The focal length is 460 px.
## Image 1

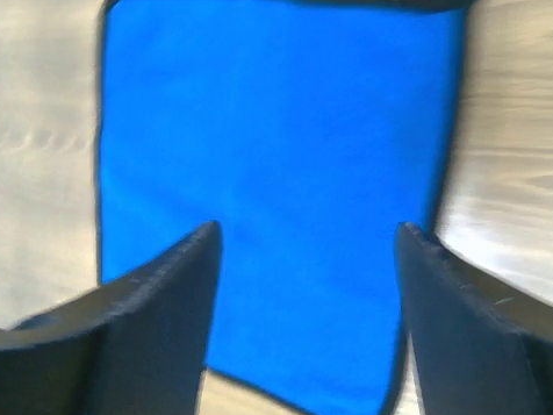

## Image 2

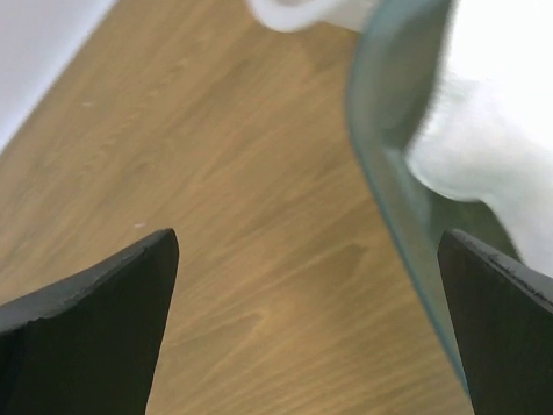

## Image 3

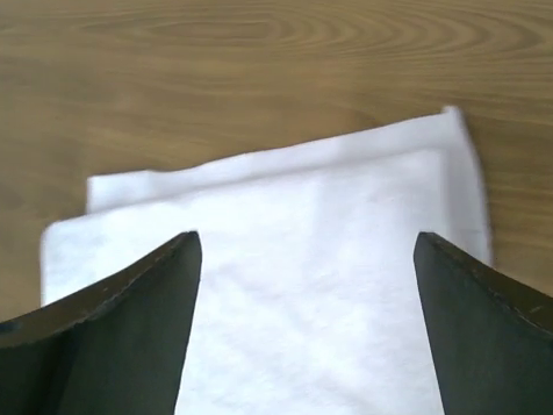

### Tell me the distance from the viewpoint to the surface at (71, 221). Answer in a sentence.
Its depth is about 497mm.

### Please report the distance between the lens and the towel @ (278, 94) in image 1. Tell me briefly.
Depth: 319mm.

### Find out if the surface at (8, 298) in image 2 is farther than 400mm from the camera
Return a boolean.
true

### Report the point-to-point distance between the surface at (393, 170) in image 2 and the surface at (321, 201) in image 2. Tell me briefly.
Around 101mm.

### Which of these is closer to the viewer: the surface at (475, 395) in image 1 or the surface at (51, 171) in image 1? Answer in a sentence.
It looks like the surface at (475, 395) in image 1 is nearer.

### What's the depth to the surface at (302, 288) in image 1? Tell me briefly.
321mm, roughly.

